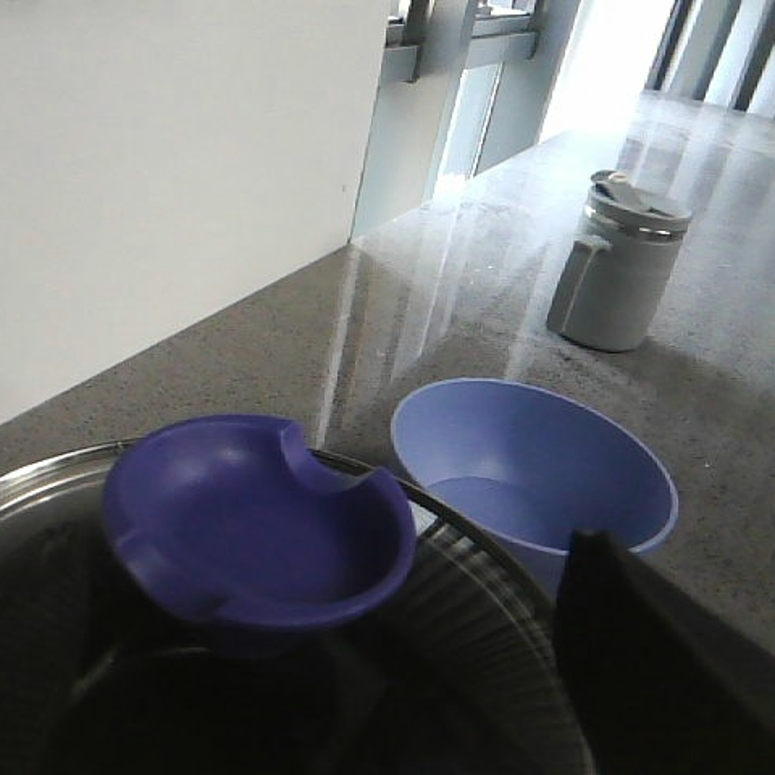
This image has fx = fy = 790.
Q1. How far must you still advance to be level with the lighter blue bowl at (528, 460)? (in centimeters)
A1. Along where the gripper points, the separation between its tips and the lighter blue bowl at (528, 460) is 33.2 cm.

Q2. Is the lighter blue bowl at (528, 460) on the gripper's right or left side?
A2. Relative to the end effector, the lighter blue bowl at (528, 460) falls on the right.

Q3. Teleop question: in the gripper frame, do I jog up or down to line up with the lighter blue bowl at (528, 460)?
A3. To aim directly at the lighter blue bowl at (528, 460), the end effector must shift, in its own frame, down.

